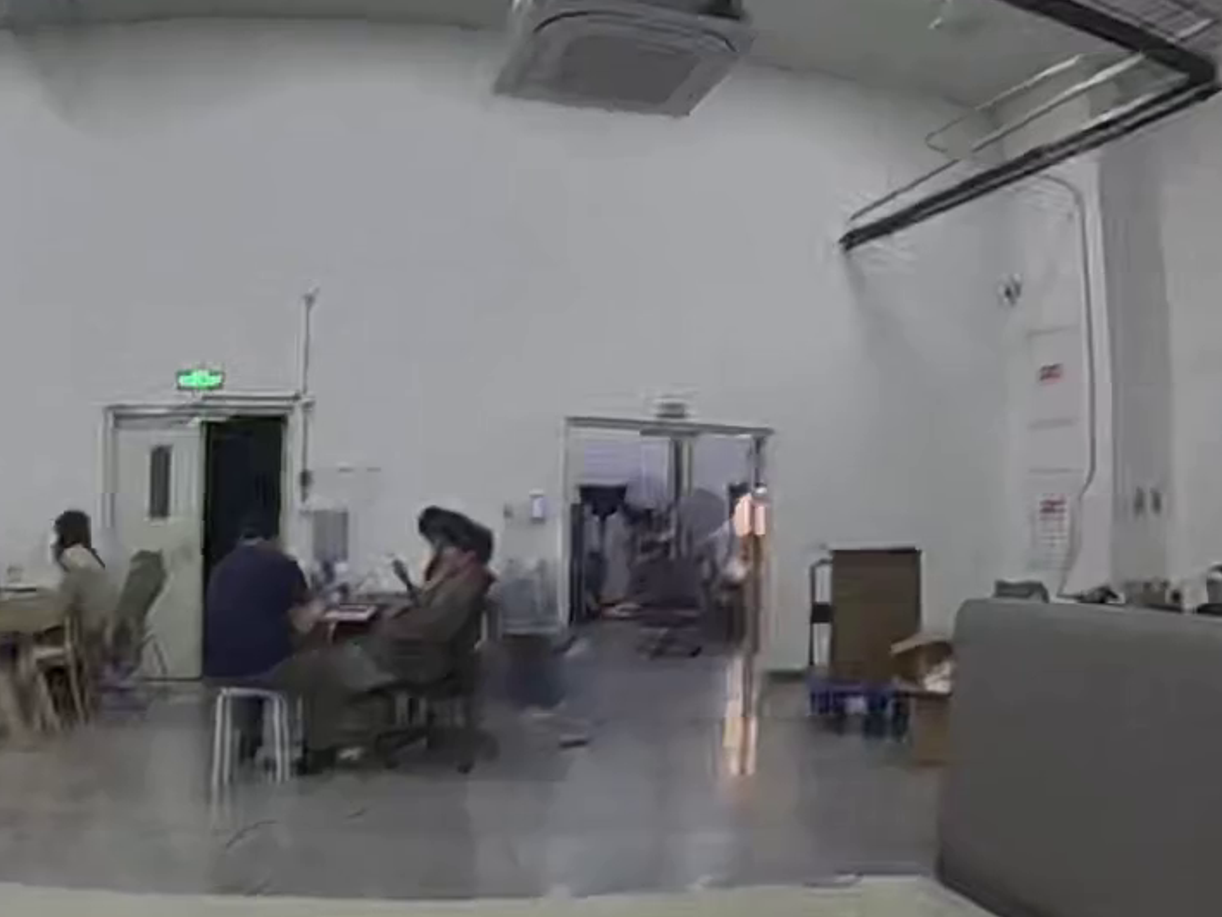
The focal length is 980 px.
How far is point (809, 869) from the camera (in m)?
3.344
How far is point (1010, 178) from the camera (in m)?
5.554
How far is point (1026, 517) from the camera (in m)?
7.659
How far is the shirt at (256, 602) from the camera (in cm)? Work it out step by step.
Physical size ~ 60.1 cm
Opposite edges: (256, 542), (256, 681)
Apparent size = 681 - 542 = 139 px
Distance from the camera = focal length * physical size / apparent size = 980 * 60.1 / 139 = 423.7 cm
